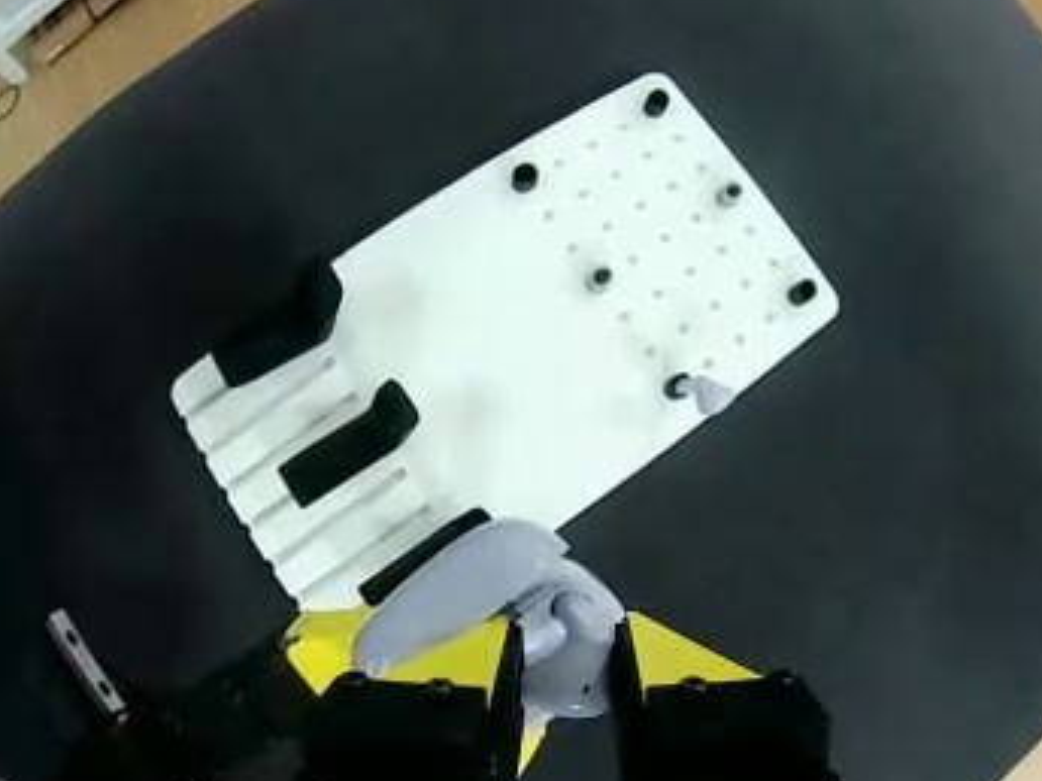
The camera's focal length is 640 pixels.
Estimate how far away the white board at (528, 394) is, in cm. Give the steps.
True size ≈ 15.8 cm
Opposite edges: (406, 216), (599, 498)
Size in the image = √((599 − 406)² + (498 − 216)²) = 342 px
Depth = focal length × true size / size in the image = 640 × 15.8 / 342 = 29.6 cm
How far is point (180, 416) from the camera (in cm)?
26.5
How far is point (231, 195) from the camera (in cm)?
28.0
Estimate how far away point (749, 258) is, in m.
0.304
